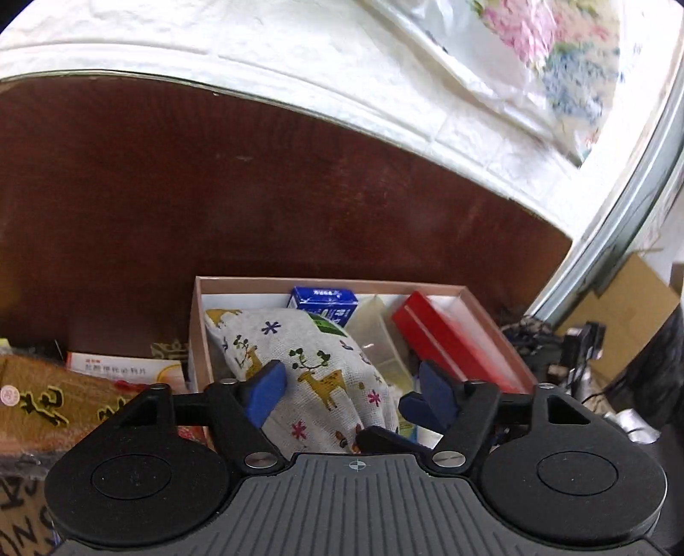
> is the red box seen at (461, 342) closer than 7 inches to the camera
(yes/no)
no
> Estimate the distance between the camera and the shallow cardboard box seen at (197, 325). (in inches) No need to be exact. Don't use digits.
eight inches
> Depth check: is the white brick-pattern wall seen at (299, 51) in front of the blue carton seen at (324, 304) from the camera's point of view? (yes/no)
yes
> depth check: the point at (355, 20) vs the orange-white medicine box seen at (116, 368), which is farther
the orange-white medicine box seen at (116, 368)
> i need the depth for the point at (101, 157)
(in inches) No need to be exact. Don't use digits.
five inches
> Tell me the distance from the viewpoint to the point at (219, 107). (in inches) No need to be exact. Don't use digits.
six inches
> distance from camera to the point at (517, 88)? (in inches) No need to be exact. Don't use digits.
eight inches
